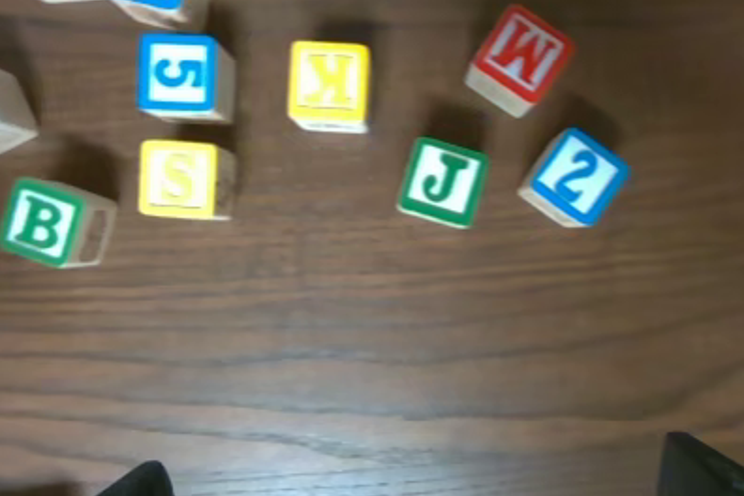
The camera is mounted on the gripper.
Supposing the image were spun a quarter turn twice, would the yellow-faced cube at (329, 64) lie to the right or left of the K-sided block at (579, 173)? right
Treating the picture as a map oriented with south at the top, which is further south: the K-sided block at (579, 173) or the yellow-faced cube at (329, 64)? the yellow-faced cube
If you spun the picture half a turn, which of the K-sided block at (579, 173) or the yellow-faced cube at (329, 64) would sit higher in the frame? the K-sided block
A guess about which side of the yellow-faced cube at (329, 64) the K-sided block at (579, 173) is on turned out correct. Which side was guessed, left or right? right
